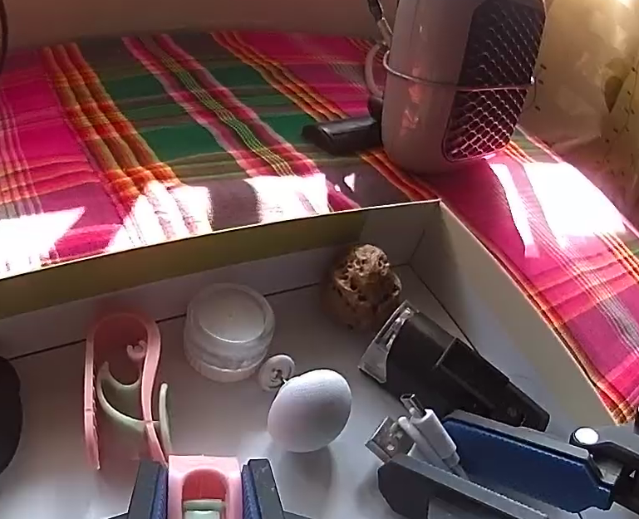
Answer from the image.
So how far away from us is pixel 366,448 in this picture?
Roughly 15.2 centimeters from the viewpoint.
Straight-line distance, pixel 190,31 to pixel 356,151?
Around 21.5 centimeters.
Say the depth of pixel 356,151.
It's about 29.6 centimeters away.
